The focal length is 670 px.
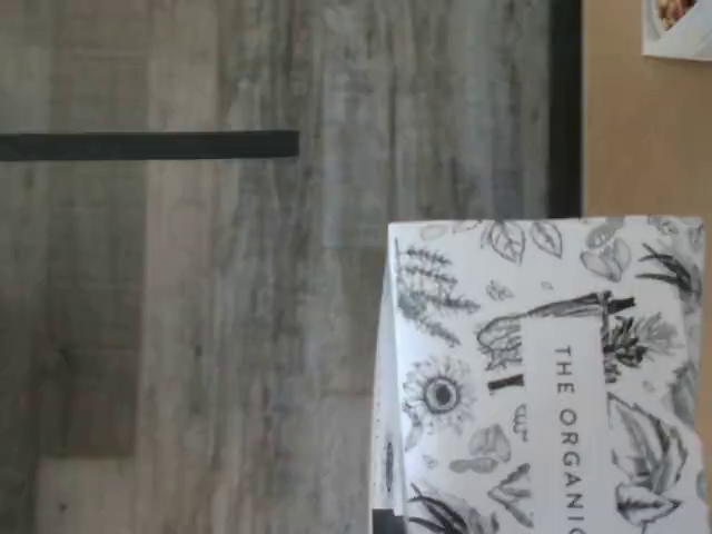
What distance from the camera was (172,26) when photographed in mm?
461

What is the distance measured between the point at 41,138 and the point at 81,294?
0.359ft

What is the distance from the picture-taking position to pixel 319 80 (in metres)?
0.456

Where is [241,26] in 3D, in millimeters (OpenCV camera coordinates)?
(-84, -173, 460)

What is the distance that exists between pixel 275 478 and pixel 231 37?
29.7cm

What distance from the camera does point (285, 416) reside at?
439mm

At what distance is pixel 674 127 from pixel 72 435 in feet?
1.354

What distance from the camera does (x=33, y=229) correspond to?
1.482ft

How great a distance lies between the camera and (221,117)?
0.456 m

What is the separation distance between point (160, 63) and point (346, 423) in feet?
0.895

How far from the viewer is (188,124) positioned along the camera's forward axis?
0.456 m

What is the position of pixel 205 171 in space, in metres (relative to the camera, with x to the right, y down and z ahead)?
(-0.108, -0.072, 0.453)

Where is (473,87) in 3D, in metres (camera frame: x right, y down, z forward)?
(0.073, -0.130, 0.456)

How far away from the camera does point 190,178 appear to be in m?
0.453

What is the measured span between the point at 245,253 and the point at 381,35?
0.573ft

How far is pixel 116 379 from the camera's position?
443 mm

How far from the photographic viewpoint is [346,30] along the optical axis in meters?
0.459

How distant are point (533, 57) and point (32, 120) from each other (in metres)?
0.342
